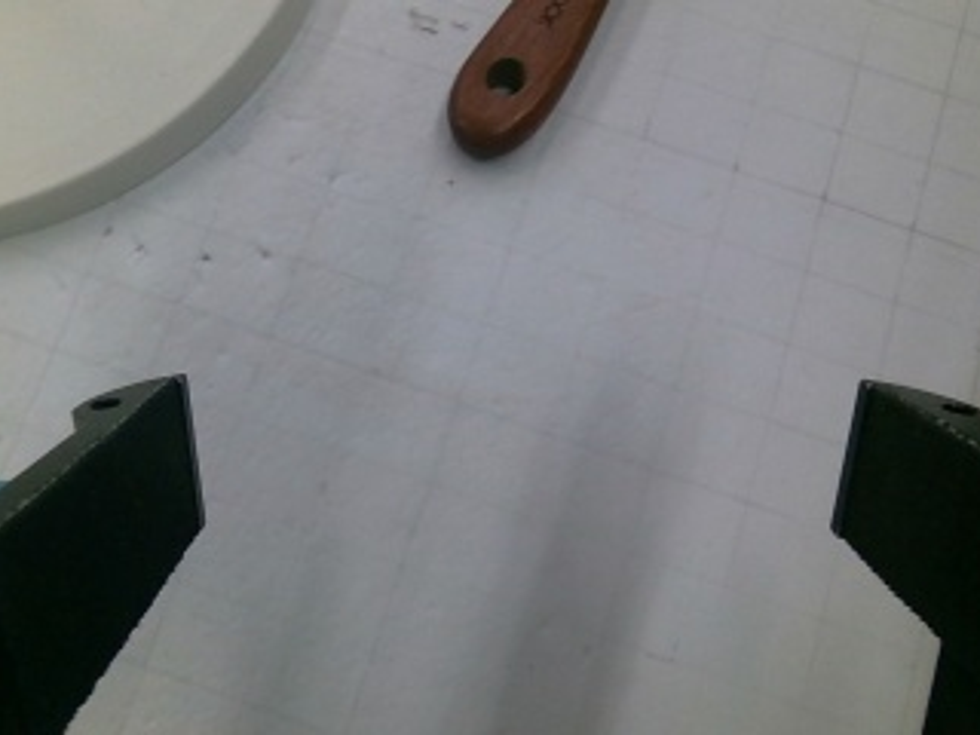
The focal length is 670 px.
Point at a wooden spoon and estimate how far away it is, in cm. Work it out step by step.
Location: (516, 75)
Edge pixels: (479, 44), (561, 91)
Span in the image = √((561 − 479)² + (91 − 44)²) = 95 px
Real span ≈ 2.3 cm
Depth = focal length × real span / span in the image = 670 × 2.3 / 95 = 16.2 cm
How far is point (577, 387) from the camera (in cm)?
15.8
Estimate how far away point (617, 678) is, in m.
0.148
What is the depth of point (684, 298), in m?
0.162
